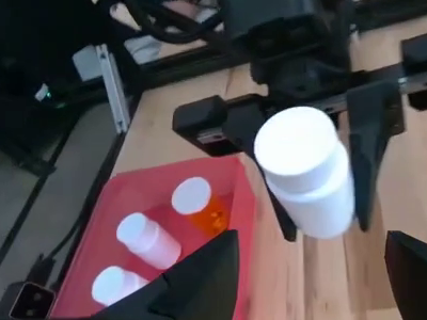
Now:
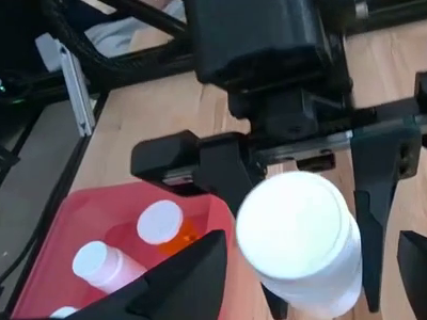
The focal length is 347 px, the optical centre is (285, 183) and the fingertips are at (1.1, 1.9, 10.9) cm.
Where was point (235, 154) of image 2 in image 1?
[255, 112]
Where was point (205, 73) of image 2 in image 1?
[233, 37]
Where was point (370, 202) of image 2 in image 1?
[362, 143]
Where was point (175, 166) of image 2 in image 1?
[207, 126]
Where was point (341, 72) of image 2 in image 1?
[340, 44]
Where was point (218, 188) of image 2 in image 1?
[243, 139]
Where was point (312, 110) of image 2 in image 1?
[314, 71]
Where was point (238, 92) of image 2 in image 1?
[258, 60]
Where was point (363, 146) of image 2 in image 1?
[355, 97]
